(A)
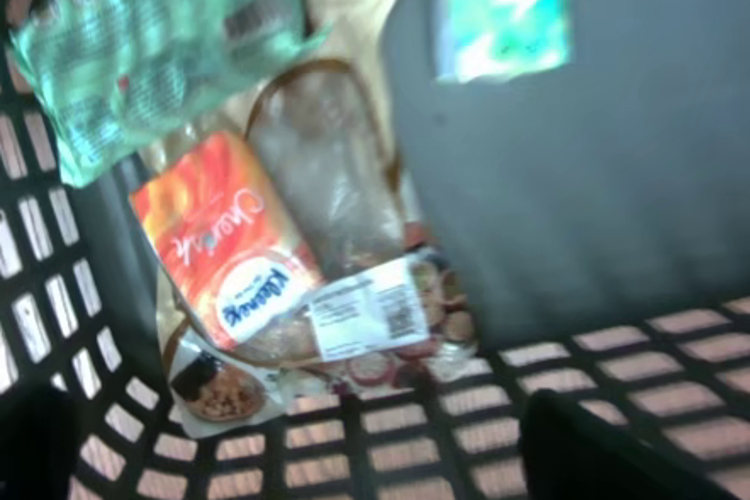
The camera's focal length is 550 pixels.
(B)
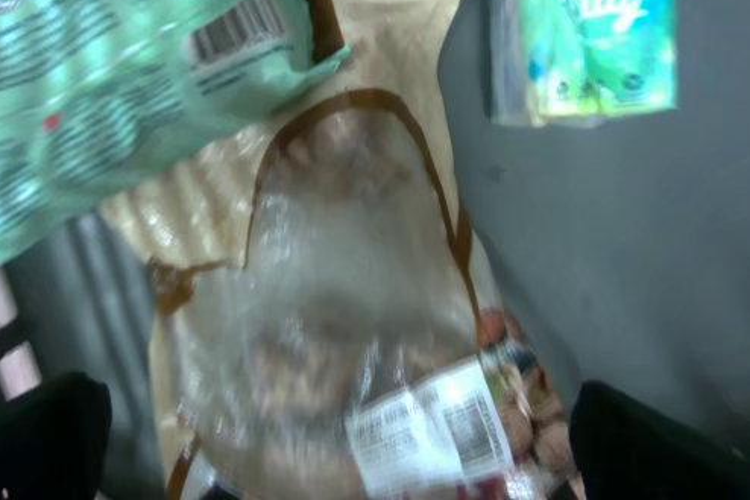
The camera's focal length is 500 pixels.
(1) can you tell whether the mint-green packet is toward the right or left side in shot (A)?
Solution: left
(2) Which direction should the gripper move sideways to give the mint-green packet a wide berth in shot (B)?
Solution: left
